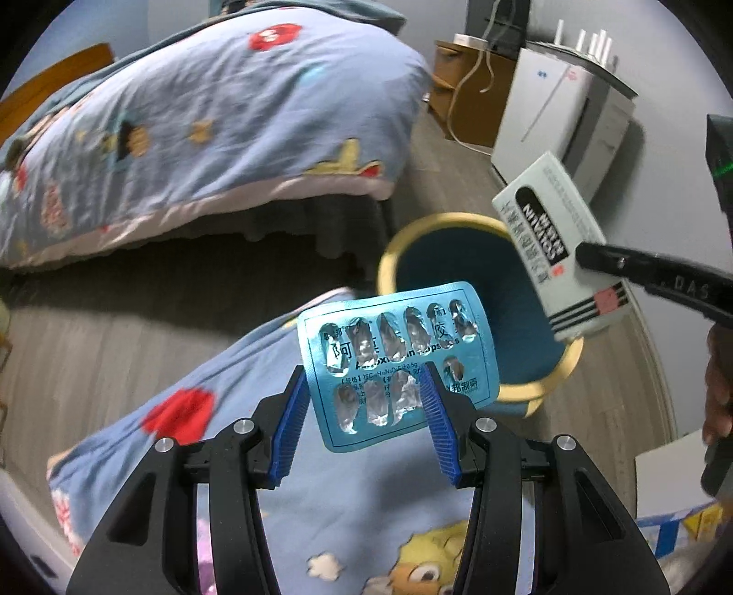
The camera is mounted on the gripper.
### Give the depth of the empty blister pack seen at [393, 357] relative to the camera. Tell me briefly.
0.123 m from the camera.

### From the camera's point of view, is point [280, 169] or point [380, 321] farther away? Tell me briefly.
Point [280, 169], I'd say.

### Report the depth value at point [188, 387]. Tell me briefly.
0.226 m from the camera.

### what is distance of point [217, 198] to the camera
Answer in a sentence.
It's about 0.317 m away.

### Point [490, 148] vs point [399, 485]: is the first one nearer the camera? (yes/no)
no

### Please tell me the depth of point [361, 501] as seen from the camera. Tell me briefly.
Depth: 0.194 m.

